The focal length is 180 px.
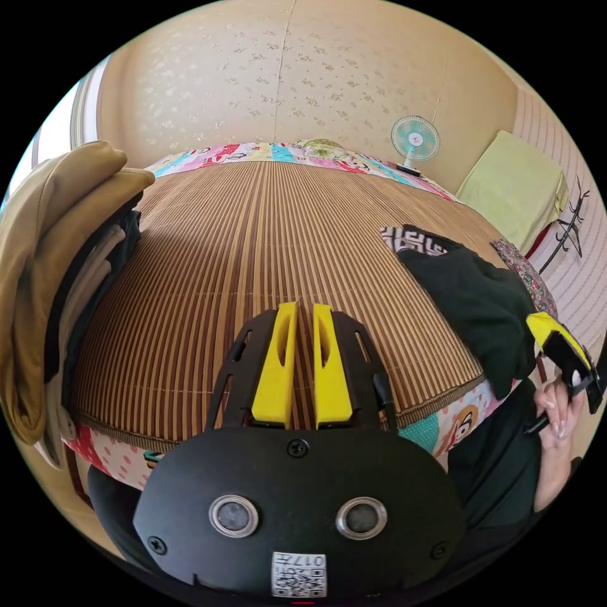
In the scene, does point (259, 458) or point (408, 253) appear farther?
point (408, 253)

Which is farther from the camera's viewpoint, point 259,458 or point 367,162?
point 367,162

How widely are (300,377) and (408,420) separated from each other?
0.364ft

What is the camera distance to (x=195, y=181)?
429mm

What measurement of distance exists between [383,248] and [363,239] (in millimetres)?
38

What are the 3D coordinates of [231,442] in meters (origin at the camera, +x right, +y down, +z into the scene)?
(-0.024, 0.043, 0.045)

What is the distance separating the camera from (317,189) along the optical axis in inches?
17.38

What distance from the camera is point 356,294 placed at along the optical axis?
0.213 m

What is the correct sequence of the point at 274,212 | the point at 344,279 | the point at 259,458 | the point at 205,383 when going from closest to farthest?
the point at 259,458, the point at 205,383, the point at 344,279, the point at 274,212

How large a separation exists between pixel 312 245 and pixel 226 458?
26.9cm

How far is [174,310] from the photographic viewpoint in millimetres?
166

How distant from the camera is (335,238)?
0.284 metres

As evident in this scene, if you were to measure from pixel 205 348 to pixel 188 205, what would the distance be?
37.1 centimetres

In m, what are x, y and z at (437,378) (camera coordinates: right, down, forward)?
(0.144, 0.075, 0.156)

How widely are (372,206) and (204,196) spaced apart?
44.0 centimetres

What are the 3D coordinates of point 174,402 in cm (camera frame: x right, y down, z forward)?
(-11.0, 7.8, 11.5)

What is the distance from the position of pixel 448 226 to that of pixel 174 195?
0.881 m

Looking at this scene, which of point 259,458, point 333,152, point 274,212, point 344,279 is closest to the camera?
point 259,458

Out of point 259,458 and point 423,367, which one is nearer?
point 259,458

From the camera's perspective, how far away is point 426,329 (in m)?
0.194

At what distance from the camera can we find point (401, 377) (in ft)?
0.510

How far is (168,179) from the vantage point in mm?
472

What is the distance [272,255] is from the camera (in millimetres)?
241
